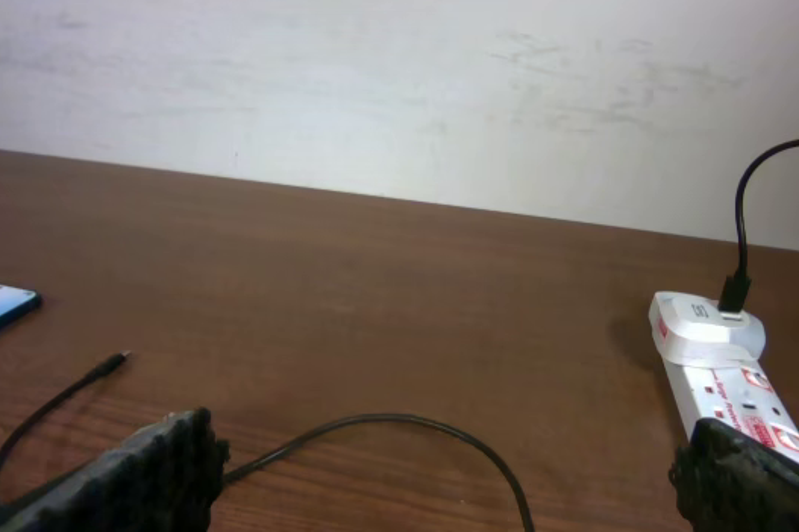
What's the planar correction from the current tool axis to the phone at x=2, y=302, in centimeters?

Go 35.2 centimeters to the left and 11.7 centimeters down.

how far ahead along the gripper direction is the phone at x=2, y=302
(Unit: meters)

That'd be 0.254 meters.

